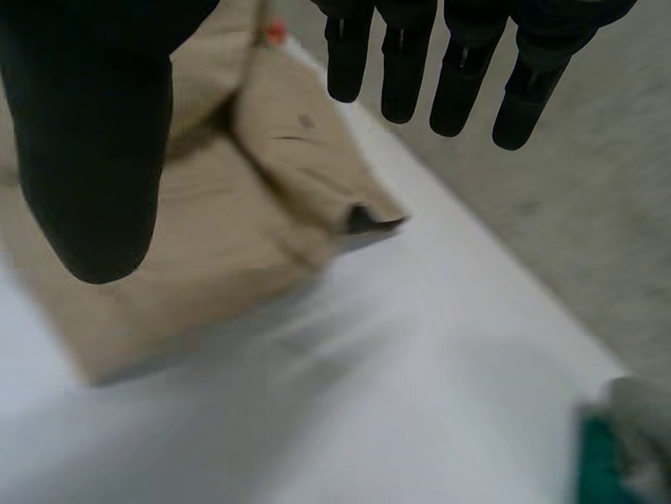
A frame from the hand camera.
1. how far away is the teal cloth @ [609, 463] from the camera in this shot
Use inches. Roughly is fine.
In camera coordinates, the teal cloth @ [609, 463] has a depth of 12 inches.
2. the depth at the shorts @ [209, 241]? Use inches. Roughly is fine.
In this image, the depth of the shorts @ [209, 241] is roughly 11 inches.
3. What's the depth to the spot at pixel [621, 66]? Use inches. Roughly is fine.
The spot at pixel [621, 66] sits 22 inches from the camera.
4. Measure the shorts @ [209, 241] to the teal cloth @ [609, 463], straight line. Use inches. Roughly is fine.
Measured in 3D, the distance from the shorts @ [209, 241] to the teal cloth @ [609, 463] is 13 inches.
5. Would you say the spot at pixel [604, 161] is behind the spot at pixel [634, 483], depth-wise, from the camera's view? (Y/N)
Y.
6. Guess how far the spot at pixel [260, 397] is from the lens. Use inches. Roughly is fine.
The range from the camera to the spot at pixel [260, 397] is 9 inches.
7. In this picture, how far from the camera is the spot at pixel [89, 314]? Use inches. Roughly is fine.
From the look of it, the spot at pixel [89, 314] is 8 inches from the camera.
